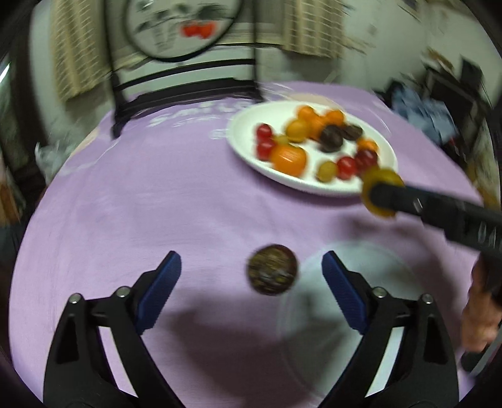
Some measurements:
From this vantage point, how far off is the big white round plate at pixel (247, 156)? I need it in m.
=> 0.202 meters.
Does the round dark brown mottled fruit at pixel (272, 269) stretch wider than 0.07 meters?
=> No.
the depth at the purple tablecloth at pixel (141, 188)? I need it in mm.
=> 216 millimeters.
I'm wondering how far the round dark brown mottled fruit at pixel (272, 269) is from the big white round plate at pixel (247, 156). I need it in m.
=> 0.119 meters.
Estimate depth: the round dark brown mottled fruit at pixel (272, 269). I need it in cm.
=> 13.7 centimeters.
